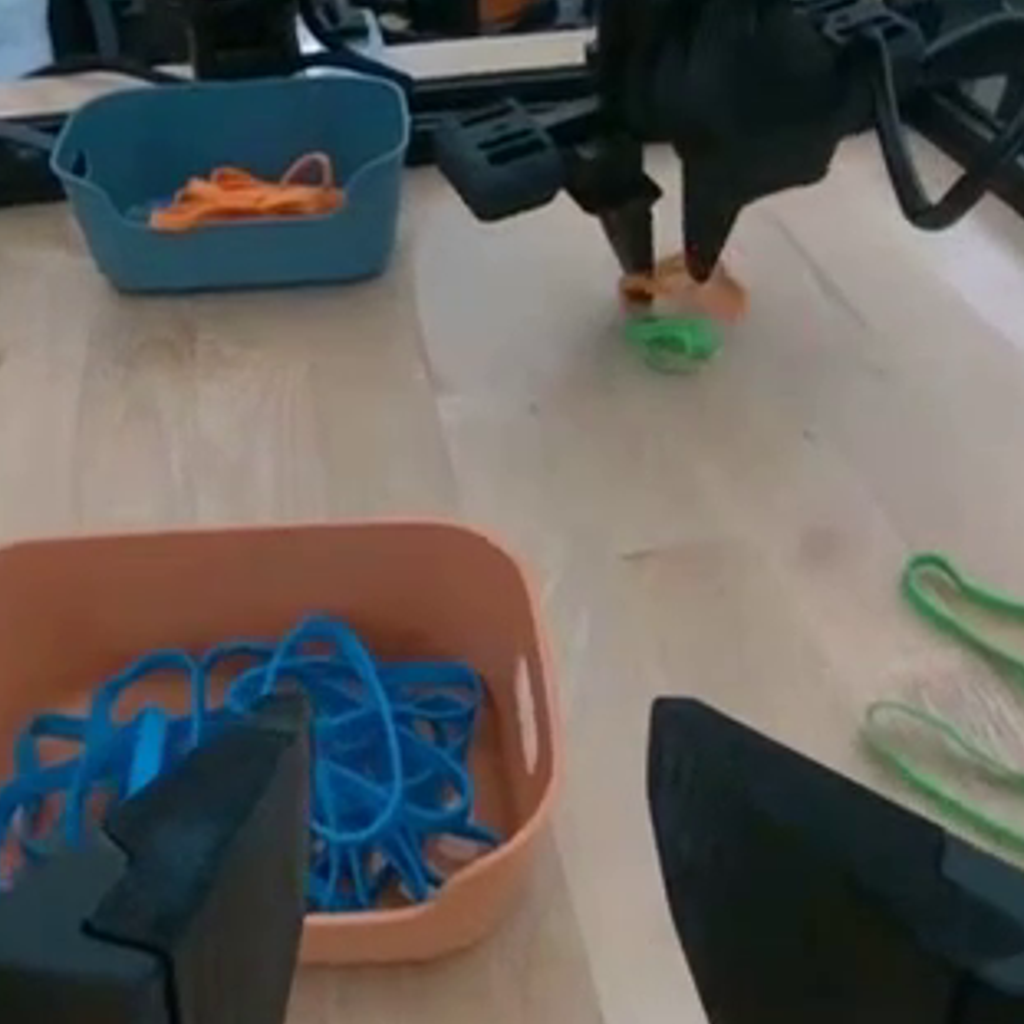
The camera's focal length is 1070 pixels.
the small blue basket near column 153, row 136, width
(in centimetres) 13.9
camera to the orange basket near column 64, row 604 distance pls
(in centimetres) 29.2
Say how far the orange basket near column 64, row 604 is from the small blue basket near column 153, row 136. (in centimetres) 31.6
